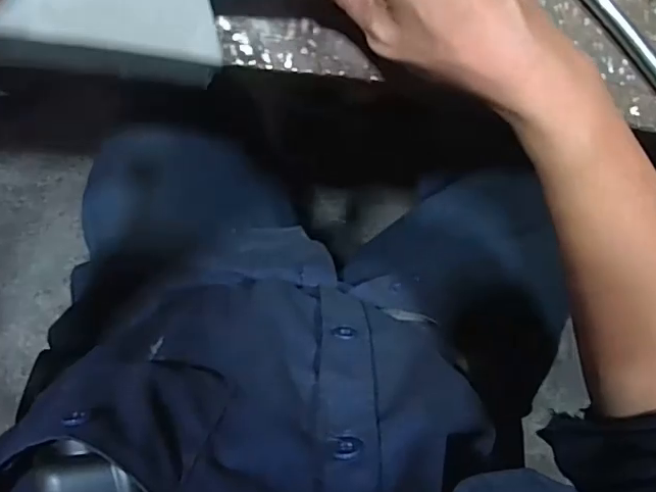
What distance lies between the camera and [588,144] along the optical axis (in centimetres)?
26.4

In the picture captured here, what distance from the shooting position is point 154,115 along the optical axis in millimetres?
633

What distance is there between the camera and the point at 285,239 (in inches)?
23.04

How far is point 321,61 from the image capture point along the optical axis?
36.5 centimetres

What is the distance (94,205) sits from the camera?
1.954ft

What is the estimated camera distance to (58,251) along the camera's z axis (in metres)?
1.002

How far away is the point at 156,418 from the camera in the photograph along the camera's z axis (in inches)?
10.75

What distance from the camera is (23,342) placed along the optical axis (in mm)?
1012

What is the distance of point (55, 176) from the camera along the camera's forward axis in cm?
99.5
